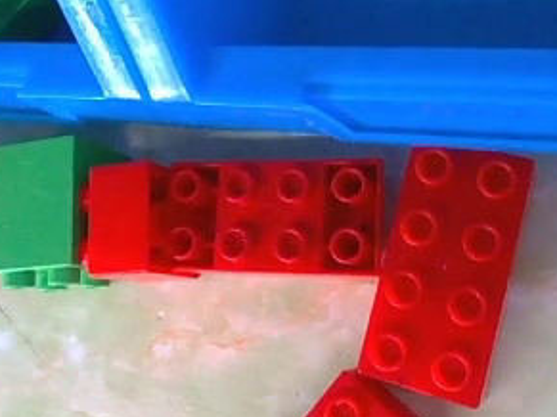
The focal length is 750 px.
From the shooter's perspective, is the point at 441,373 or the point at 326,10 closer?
the point at 441,373

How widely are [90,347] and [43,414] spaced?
0.089 feet

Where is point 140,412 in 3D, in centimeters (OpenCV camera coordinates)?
(-4.2, 6.2, 23.5)

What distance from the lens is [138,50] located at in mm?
171

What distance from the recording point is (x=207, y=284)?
0.233 m

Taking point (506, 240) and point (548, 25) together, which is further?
point (548, 25)

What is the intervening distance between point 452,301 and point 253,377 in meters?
0.070

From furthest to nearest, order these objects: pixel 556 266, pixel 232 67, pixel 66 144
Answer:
pixel 66 144
pixel 556 266
pixel 232 67

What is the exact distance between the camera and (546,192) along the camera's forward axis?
201mm

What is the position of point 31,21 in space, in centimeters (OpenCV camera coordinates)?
(-8.3, -6.3, 24.9)

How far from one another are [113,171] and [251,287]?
0.054 m

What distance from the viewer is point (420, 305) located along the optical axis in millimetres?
188

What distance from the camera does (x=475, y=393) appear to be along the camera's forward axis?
0.183 m

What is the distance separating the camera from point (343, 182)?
201 millimetres

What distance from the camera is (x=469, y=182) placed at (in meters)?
0.188

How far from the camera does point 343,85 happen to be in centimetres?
16.8

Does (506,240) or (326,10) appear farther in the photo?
(326,10)

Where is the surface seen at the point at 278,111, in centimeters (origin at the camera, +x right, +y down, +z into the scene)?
(0.0, -2.3, 17.6)

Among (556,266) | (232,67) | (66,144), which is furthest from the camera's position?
(66,144)

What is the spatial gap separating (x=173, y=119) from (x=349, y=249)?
60 mm

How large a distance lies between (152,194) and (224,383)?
6.1cm

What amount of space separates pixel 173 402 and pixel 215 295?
35 mm

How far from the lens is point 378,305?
0.192 m
